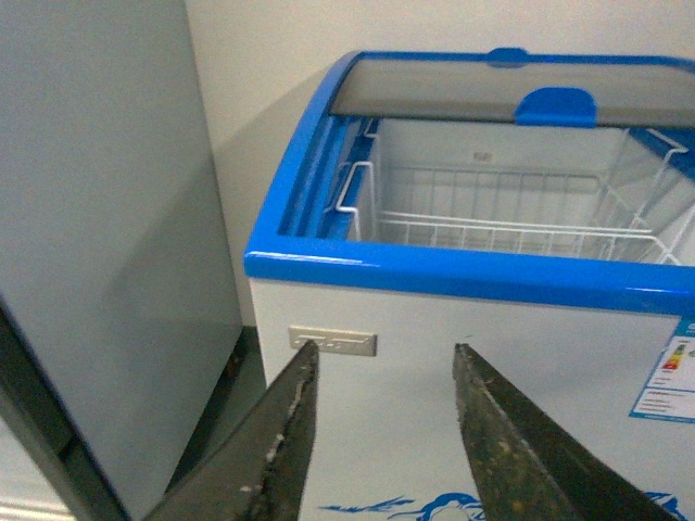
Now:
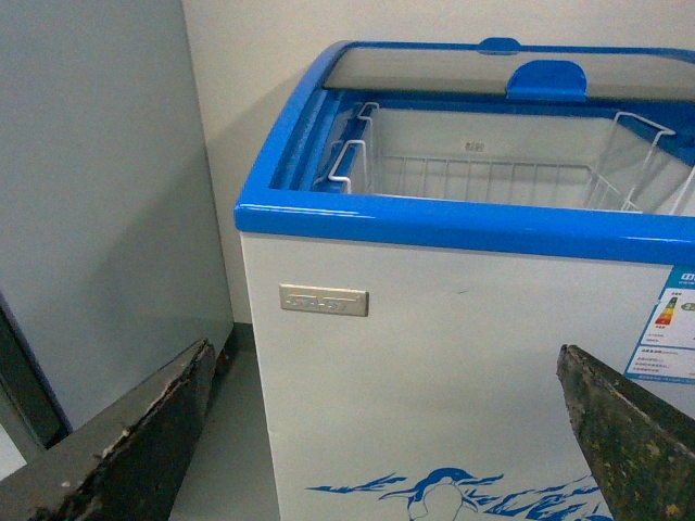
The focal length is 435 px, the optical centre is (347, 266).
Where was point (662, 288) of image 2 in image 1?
[670, 336]
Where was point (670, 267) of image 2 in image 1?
[678, 317]
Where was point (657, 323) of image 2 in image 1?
[664, 368]
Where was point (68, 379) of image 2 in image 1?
[83, 396]
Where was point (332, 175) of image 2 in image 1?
[340, 205]
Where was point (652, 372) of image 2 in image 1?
[658, 412]
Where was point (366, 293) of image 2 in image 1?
[374, 335]
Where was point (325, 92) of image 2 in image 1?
[332, 119]
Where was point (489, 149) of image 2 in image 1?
[497, 159]
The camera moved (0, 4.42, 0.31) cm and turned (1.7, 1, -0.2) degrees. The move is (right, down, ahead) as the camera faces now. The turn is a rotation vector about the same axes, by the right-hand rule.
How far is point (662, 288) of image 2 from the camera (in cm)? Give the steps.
In image 1: (670, 336)
Lens distortion: small
Without the rotation = (670, 336) rotated by (-1.7, -1, 0.2) degrees = (660, 349)
Disparity in y = 349 - 288 = 61 px
Pixels from centre = 349 - 266 = 83 px
Depth = (focal length * move down - pixels from centre * move ahead) / disparity = (435 * 4.42 - 83 * 0.31) / 61 = (1922.7 - 25.73) / 61 = 1896.97 / 61 = 31.1 cm
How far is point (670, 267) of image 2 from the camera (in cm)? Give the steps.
In image 1: (678, 317)
Lens distortion: small
Without the rotation = (678, 317) rotated by (-1.7, -1, 0.2) degrees = (667, 331)
Disparity in y = 331 - 267 = 64 px
Pixels from centre = 331 - 266 = 65 px
Depth = (focal length * move down - pixels from centre * move ahead) / disparity = (435 * 4.42 - 65 * 0.31) / 64 = (1922.7 - 20.15) / 64 = 1902.55 / 64 = 29.7 cm
